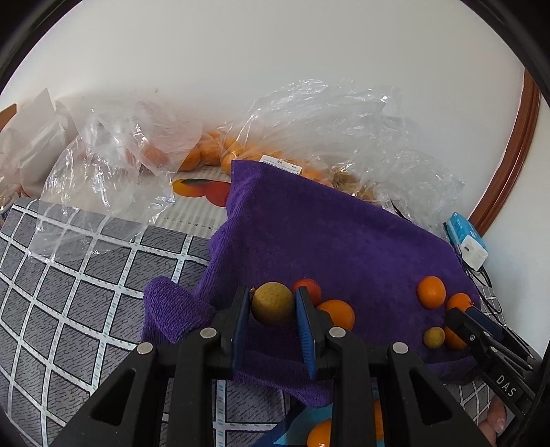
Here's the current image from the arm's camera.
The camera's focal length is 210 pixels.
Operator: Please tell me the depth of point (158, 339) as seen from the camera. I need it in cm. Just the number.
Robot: 10.0
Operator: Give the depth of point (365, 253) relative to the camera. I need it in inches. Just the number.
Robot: 9.0
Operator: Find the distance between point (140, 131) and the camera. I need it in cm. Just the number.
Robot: 18.5
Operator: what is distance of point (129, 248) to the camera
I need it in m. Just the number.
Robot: 0.146
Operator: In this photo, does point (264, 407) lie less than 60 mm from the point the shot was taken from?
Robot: No
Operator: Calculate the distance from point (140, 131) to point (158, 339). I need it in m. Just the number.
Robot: 0.217
